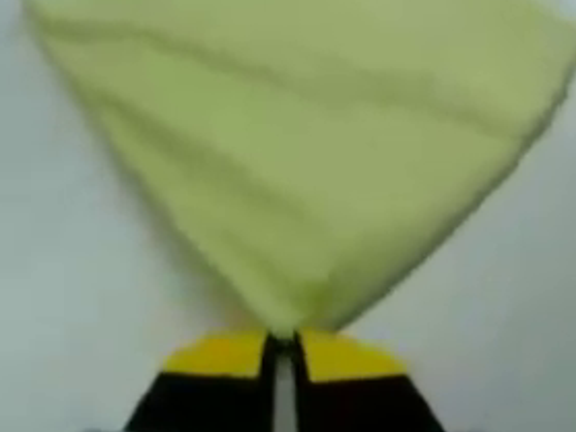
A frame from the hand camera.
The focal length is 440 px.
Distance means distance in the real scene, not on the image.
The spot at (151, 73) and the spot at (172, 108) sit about 2 cm from each other.
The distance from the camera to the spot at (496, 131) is 22 cm.
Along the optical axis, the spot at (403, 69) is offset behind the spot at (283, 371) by 9 cm.
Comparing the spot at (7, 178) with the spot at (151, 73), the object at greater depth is the spot at (151, 73).
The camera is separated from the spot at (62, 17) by 18 cm.
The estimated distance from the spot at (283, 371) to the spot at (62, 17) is 18 cm.
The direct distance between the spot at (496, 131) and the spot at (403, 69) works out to 6 cm.
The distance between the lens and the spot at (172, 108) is 17 cm.
